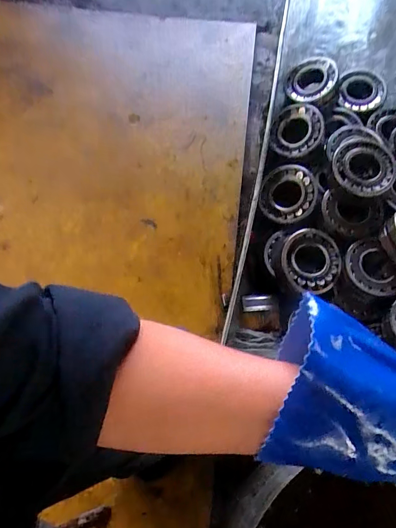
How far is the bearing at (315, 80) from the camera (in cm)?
81.3
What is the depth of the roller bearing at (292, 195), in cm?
70.8
